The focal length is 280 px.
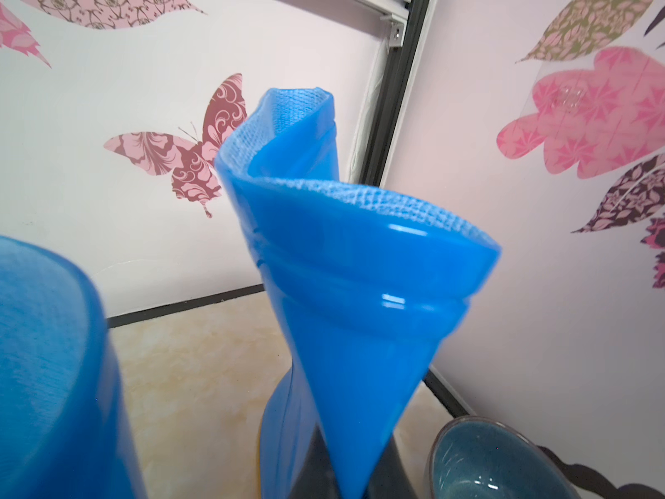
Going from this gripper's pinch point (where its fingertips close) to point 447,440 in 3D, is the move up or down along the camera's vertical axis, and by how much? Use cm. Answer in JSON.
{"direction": "down", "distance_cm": 12.5}

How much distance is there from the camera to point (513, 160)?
344 millimetres

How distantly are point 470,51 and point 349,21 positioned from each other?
0.577 feet

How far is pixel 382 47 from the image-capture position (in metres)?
0.440

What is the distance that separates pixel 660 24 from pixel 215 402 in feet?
1.790

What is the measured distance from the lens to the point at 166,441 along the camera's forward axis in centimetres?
28.0

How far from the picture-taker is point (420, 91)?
0.455 meters

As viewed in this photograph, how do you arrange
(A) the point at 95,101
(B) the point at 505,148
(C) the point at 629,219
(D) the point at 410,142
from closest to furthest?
(C) the point at 629,219
(A) the point at 95,101
(B) the point at 505,148
(D) the point at 410,142

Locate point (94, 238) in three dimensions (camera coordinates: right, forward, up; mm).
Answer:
(-295, 362, 13)

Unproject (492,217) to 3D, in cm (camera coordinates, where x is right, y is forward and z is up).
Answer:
(22.2, 37.7, 4.2)

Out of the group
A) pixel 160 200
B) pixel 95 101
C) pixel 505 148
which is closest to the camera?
pixel 95 101

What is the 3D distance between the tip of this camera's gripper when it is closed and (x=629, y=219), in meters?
0.337

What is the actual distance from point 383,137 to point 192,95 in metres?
0.310

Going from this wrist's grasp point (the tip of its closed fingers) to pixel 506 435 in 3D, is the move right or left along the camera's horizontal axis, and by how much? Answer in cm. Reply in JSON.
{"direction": "right", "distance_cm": 16.9}

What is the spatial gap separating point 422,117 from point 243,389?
1.505 feet

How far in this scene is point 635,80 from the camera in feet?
0.798

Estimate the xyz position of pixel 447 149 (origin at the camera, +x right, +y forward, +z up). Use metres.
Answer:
(0.180, 0.425, 0.147)

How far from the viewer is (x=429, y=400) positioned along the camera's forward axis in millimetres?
360

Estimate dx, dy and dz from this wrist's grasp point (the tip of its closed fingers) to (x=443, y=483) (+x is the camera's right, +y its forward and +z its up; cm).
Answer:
(10.3, 17.2, -16.2)

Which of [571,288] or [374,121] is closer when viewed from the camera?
[571,288]

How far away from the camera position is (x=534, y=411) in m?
0.358

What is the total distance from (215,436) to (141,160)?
1.017 ft

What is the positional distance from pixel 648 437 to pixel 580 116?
31.2cm

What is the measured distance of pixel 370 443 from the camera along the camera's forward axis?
0.227ft

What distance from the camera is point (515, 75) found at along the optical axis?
33.0 cm

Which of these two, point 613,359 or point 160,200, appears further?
point 160,200

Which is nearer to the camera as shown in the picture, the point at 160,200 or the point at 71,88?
the point at 71,88
